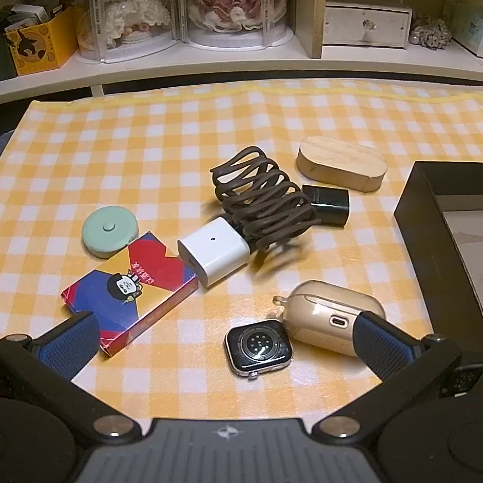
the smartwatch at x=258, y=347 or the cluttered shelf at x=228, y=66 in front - the smartwatch
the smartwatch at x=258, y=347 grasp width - 5 centimeters
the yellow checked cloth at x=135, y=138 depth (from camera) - 42 centimeters
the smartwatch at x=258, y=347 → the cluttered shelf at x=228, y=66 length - 43 centimeters
